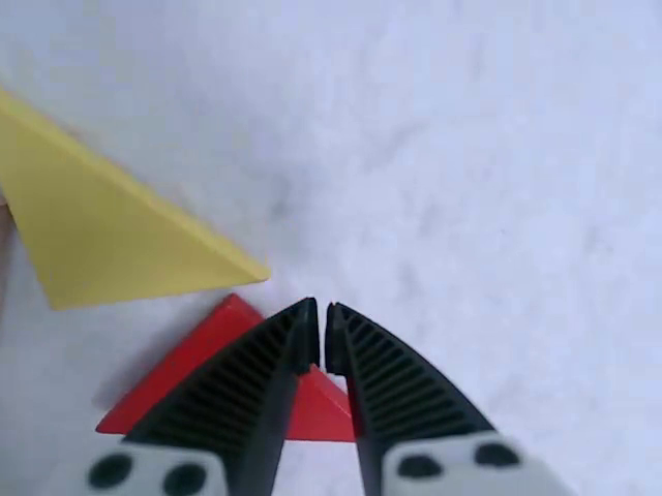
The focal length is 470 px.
Q: What is the depth value of the point at x=566, y=291?
[a] 22.6 centimeters
[b] 14.0 centimeters
[c] 36.5 centimeters
A: b
Q: the point at x=185, y=227 further than 30 centimeters from cam
[a] Yes
[b] No
A: b
Q: At what distance from the camera does the point at x=394, y=302 appear?
[a] 9.1 centimeters
[b] 14.4 centimeters
A: b
Q: What's the z-distance of the point at x=570, y=282 from the camera?
[a] 30.9 centimeters
[b] 13.9 centimeters
[c] 20.7 centimeters
A: b
Q: Camera-wise, the point at x=320, y=431 or the point at x=332, y=69, which is closer?
[a] the point at x=332, y=69
[b] the point at x=320, y=431
A: a
Q: Guess how far the point at x=170, y=47 is from the lens.
[a] 12.4 centimeters
[b] 6.4 centimeters
[c] 3.3 centimeters
[d] 1.7 centimeters
A: a
